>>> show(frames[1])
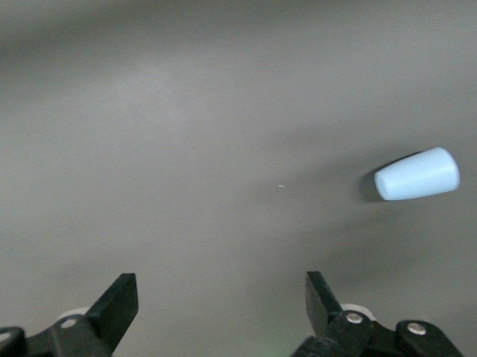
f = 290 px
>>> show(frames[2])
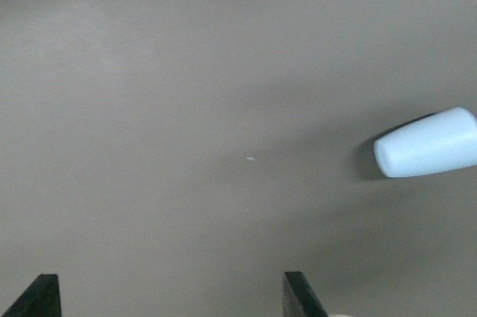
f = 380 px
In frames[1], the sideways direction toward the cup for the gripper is right.
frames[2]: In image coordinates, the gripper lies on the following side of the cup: left.
